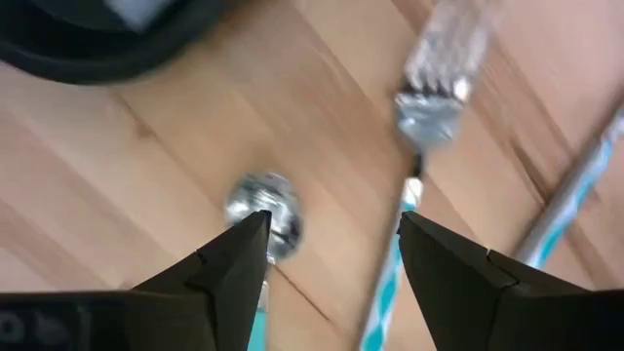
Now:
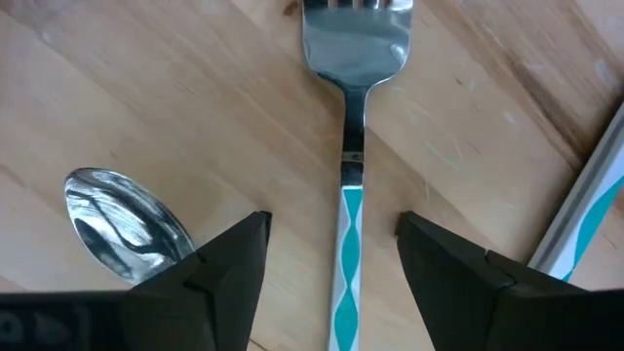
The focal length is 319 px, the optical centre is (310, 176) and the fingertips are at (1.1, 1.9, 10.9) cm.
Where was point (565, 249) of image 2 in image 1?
[533, 252]
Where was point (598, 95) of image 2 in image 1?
[559, 168]
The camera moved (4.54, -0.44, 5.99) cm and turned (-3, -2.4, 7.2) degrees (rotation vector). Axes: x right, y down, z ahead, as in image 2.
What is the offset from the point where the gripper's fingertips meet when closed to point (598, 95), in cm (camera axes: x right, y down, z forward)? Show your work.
Match in image 1: (559, 168)
Lens distortion: small
Corrected for the turn = (559, 168) rotated by (3, 2.4, -7.2) degrees = (578, 117)
Parallax in y = 117 - 95 = 22 px
Pixels from centre = 117 - 176 = -59 px
Depth = (focal length · move down - pixels from centre · move ahead) / parallax = (319 · (-0.44) - (-59) · 5.99) / 22 = (-140.36 - (-353.41)) / 22 = 213.05 / 22 = 9.7 cm
Right of the camera ≈ 8.9 cm
Down from the camera ≈ -2.5 cm
Offset = (right, down, depth) - fingertips = (8.9, -2.5, 9.7) - (1.1, 1.9, 10.9) = (7.8, -4.4, -1.2) cm
Would closing now pinch that exact spot? no
